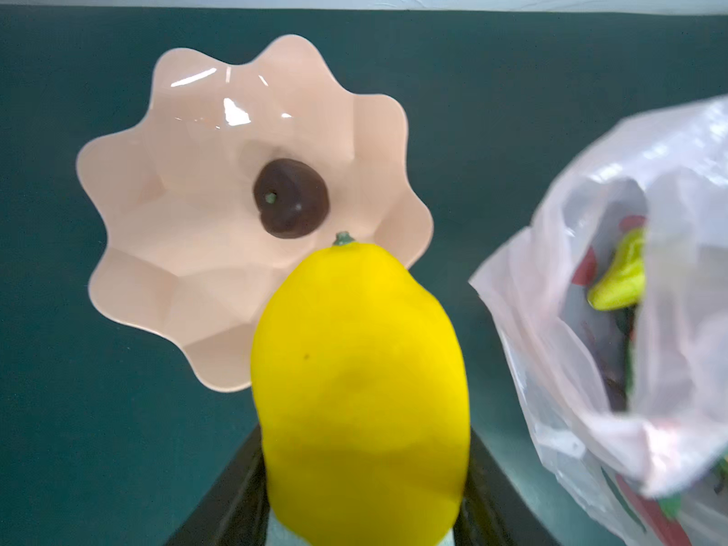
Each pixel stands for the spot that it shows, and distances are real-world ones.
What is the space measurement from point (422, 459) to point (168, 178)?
0.278 meters

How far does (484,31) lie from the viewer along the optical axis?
343mm

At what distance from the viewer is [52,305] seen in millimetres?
250

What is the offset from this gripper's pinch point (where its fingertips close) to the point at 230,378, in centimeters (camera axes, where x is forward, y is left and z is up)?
(10.6, 8.6, -1.6)

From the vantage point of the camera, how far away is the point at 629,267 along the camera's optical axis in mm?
287

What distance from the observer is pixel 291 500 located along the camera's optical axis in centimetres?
7.7

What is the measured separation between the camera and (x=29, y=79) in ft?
0.884

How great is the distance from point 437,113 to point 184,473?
0.389 meters

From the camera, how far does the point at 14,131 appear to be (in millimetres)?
262

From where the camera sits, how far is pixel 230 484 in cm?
7.1

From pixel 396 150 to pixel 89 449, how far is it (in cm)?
33.6

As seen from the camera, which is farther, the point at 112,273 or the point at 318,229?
the point at 318,229

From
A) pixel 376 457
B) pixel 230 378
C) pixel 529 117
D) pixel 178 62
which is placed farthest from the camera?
pixel 529 117

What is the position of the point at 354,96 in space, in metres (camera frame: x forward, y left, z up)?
(0.256, 0.008, 0.140)

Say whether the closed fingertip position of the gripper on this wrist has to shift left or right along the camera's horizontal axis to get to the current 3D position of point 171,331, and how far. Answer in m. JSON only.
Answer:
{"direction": "left", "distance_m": 0.131}

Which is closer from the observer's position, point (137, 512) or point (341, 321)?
point (341, 321)

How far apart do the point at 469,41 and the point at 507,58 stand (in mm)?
46

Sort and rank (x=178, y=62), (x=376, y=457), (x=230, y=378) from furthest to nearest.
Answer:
1. (x=178, y=62)
2. (x=230, y=378)
3. (x=376, y=457)

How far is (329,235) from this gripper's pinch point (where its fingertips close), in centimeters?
20.1

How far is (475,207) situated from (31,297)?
0.404 meters

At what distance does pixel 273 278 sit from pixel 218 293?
45 mm

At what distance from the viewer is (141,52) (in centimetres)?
28.8

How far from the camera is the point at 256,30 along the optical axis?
308mm

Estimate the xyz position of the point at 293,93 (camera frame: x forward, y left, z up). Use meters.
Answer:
(0.265, 0.062, 0.148)

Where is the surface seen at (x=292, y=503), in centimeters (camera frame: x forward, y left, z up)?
(7.7, 1.8, -5.4)

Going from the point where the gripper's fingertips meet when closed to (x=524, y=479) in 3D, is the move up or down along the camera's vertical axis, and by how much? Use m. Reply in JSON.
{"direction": "down", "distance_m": 0.126}

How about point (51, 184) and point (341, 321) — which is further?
point (51, 184)
